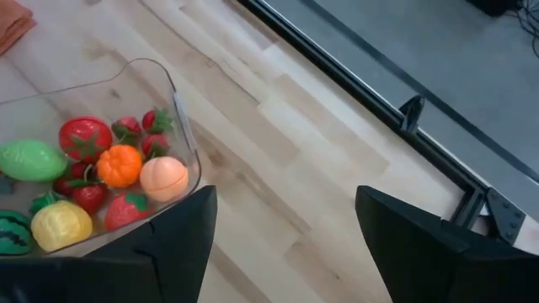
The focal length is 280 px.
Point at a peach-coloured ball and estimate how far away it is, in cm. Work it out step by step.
Location: (163, 177)
Endpoints: (140, 179), (188, 179)
Span in the image = 188 - 140 = 48 px
Physical span ≈ 5.3 cm
Distance = focal length * physical span / span in the image = 280 * 5.3 / 48 = 30.9 cm
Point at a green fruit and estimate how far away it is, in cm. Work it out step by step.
Location: (32, 162)
Endpoints: (33, 140), (33, 181)
Span in the image = 181 - 140 = 41 px
Physical span ≈ 4.8 cm
Distance = focal length * physical span / span in the image = 280 * 4.8 / 41 = 32.8 cm
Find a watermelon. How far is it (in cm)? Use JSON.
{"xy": [15, 234], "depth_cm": 26.7}
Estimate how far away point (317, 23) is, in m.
1.766
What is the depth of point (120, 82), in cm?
40.2
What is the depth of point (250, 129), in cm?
40.7
